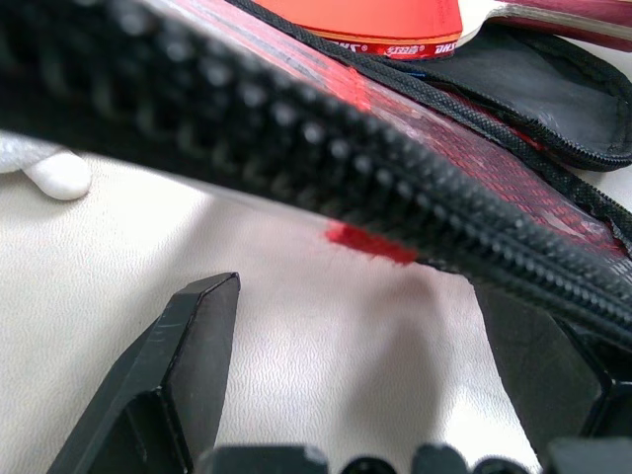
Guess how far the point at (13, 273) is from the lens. Depth: 0.106 m.
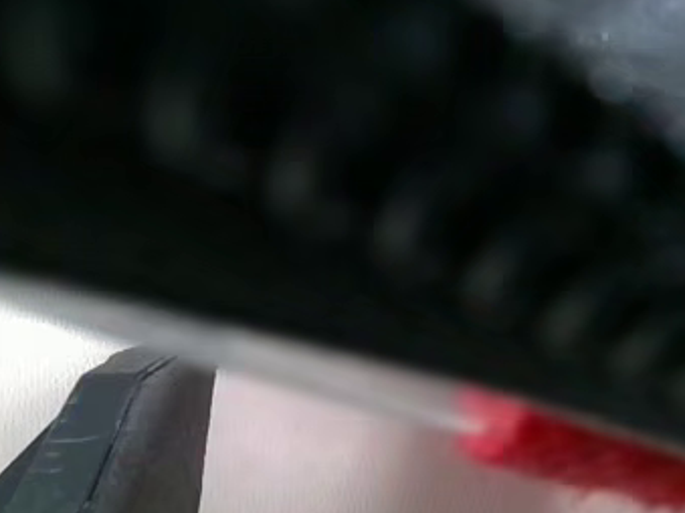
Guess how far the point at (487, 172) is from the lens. Depth: 0.067 m.
